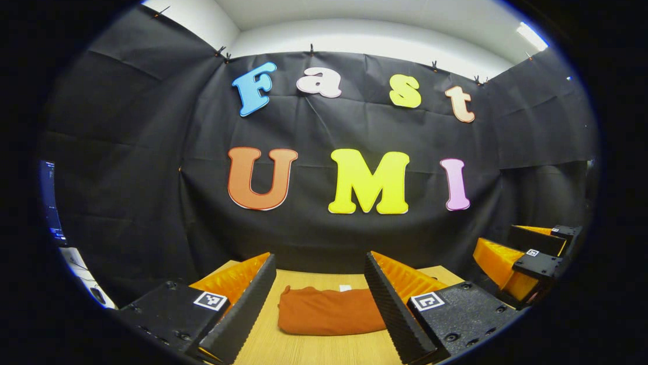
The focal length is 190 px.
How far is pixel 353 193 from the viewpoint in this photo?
74.1cm

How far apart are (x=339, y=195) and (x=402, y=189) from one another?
27.1 centimetres

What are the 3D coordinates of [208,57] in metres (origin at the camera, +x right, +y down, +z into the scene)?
(-0.717, -0.871, 0.724)

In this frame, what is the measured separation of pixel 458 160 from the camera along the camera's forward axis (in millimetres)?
742

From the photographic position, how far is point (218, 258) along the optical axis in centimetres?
75.7

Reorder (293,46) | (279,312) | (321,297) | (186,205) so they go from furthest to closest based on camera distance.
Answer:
1. (293,46)
2. (186,205)
3. (321,297)
4. (279,312)

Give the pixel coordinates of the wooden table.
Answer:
[315, 361]

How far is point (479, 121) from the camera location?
74.4 centimetres

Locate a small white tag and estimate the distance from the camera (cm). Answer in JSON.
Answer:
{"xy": [345, 287], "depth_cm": 63.2}

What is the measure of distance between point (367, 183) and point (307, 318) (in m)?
0.601

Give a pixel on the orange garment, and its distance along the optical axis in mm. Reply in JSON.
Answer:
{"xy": [329, 317], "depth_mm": 422}

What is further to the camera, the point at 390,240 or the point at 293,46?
the point at 293,46

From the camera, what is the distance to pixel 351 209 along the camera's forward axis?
73.4 centimetres

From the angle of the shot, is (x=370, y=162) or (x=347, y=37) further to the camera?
(x=347, y=37)

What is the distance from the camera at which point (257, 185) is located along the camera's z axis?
29.20 inches

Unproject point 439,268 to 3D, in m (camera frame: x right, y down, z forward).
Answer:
(0.587, 0.505, 0.728)

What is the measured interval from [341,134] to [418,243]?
0.652 metres

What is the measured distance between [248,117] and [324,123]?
1.182 feet

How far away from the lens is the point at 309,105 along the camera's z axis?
0.781 meters

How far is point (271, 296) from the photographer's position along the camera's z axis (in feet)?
1.731
